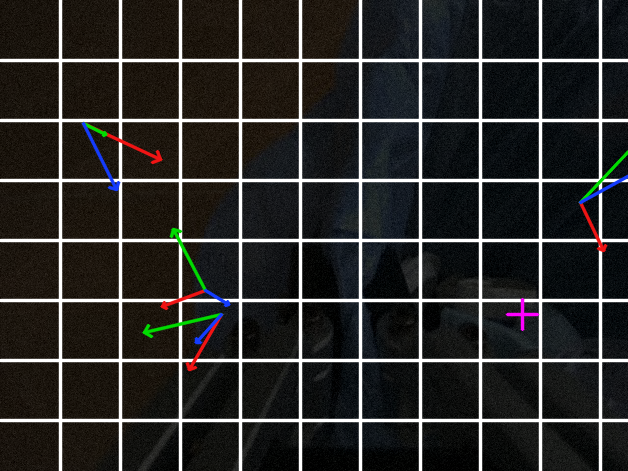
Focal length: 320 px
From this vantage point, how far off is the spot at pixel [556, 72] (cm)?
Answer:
16.3
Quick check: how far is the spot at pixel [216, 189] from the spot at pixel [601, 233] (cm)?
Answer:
52.7
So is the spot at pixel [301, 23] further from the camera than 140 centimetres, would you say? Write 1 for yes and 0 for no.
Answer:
0
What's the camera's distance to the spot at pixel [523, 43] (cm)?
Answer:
16.3
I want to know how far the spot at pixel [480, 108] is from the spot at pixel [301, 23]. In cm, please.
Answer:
78.4
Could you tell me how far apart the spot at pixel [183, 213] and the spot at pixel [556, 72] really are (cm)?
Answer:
51.9
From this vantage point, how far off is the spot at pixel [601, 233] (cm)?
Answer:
18.5
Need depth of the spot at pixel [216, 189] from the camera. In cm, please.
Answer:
58.1
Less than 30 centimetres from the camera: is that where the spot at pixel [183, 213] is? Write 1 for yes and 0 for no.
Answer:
0
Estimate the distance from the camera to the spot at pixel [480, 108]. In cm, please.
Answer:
18.1
